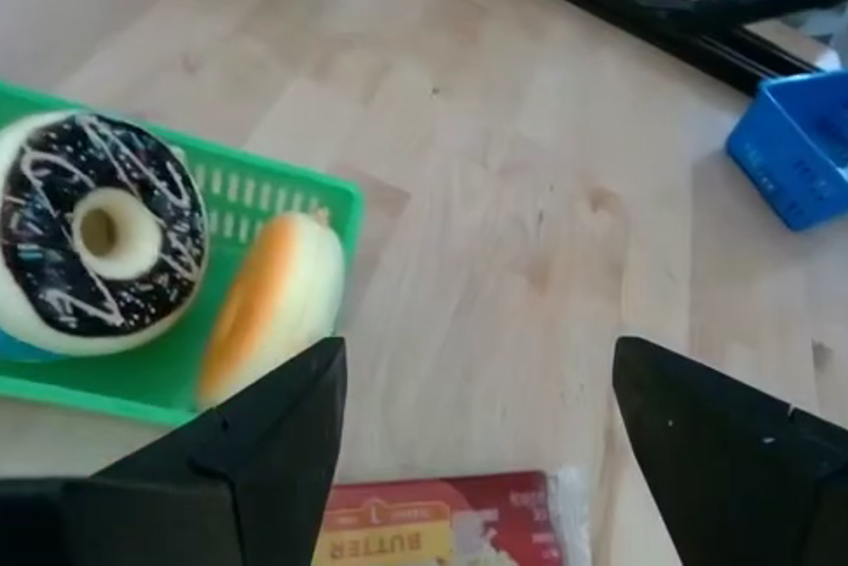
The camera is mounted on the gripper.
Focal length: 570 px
Suppose the yellow bun at [278, 294] got nudged directly away from the chocolate donut at [95, 236]. Would it move to the right or left in the image?
[A] left [B] right
[B]
After the yellow bun at [278, 294] and the chocolate donut at [95, 236] trade places, the yellow bun at [278, 294] ends up on which side of where it started in the image, right or left?
[A] right [B] left
[B]
